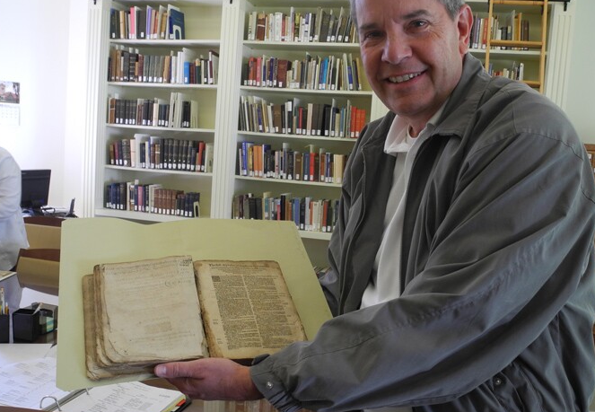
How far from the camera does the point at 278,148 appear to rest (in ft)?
15.5

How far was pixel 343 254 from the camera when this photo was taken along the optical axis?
1.18 m

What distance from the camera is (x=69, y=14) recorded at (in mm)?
6096

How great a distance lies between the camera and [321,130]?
14.3 ft

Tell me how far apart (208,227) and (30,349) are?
3.31 ft

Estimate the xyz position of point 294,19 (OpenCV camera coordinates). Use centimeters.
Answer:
(-2, -157, 436)

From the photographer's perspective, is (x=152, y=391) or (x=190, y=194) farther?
(x=190, y=194)

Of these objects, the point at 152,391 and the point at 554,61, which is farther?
the point at 554,61

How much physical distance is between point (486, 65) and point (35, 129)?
4940mm

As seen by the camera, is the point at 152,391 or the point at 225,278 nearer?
the point at 225,278

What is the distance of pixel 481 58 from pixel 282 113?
1682 mm

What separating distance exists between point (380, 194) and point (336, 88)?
3.33 meters

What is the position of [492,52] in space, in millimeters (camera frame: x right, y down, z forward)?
(1517, -1195, 4023)

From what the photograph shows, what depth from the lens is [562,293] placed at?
0.73 metres

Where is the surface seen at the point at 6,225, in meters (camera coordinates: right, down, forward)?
(-1.75, 0.12, 3.16)

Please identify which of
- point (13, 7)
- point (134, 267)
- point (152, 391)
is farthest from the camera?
point (13, 7)

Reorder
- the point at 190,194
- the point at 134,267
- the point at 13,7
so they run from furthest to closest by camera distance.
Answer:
the point at 13,7 → the point at 190,194 → the point at 134,267

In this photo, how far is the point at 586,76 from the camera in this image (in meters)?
4.28

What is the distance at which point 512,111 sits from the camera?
2.58ft

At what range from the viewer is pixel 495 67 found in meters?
4.24

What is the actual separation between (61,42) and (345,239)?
238 inches

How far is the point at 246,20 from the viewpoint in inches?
179

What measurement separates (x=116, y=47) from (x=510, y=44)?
3.51m
